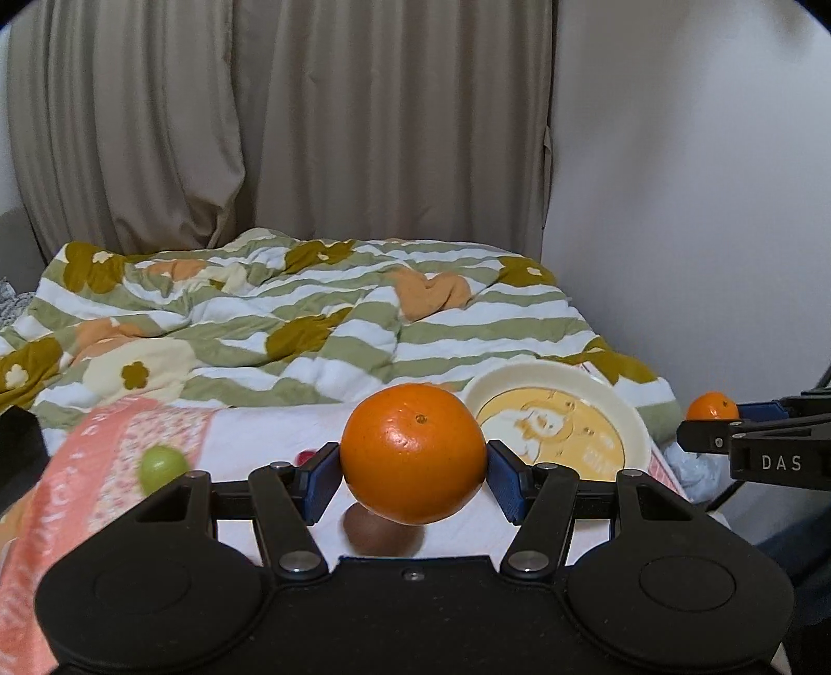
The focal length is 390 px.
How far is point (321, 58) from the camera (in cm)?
99.5
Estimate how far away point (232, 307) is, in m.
0.864
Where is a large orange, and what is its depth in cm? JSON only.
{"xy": [412, 453], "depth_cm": 12.9}
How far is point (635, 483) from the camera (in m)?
0.088
